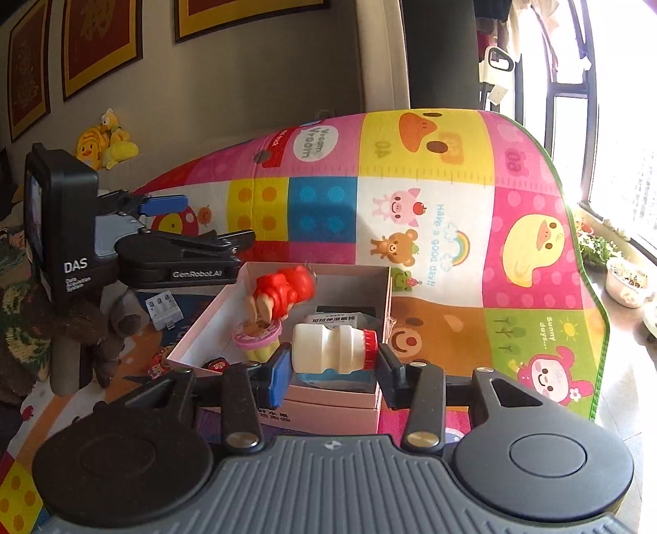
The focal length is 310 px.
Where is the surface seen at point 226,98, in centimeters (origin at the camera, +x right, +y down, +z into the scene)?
(-45.4, -76.0, 108.5)

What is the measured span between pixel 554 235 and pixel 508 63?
1139 mm

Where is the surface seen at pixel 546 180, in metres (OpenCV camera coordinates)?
(0.327, -0.148, 0.367)

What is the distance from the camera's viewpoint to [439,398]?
75 millimetres

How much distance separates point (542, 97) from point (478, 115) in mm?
2826

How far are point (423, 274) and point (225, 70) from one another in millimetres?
1201

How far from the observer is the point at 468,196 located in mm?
393

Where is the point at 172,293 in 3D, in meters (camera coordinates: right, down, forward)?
(-0.277, 0.027, 0.476)

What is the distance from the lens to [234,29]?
922mm

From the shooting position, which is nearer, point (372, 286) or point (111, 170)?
point (372, 286)

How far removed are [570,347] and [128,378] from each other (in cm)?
62.8

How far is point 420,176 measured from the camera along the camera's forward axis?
39.9 centimetres

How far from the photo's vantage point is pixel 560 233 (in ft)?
1.268

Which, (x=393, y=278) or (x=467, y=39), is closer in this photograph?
(x=393, y=278)

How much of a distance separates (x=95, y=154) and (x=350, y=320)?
5.276 ft

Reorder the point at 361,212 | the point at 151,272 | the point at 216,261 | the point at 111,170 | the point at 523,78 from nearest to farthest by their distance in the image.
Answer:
the point at 151,272 < the point at 216,261 < the point at 361,212 < the point at 111,170 < the point at 523,78

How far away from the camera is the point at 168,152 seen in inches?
40.38

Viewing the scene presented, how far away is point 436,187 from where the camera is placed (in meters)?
0.398

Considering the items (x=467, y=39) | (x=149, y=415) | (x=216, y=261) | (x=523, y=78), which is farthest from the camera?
(x=523, y=78)

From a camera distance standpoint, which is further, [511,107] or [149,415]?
[511,107]

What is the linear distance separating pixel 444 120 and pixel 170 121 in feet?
4.140

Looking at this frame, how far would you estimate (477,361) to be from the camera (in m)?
0.349

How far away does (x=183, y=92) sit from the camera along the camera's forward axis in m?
1.068
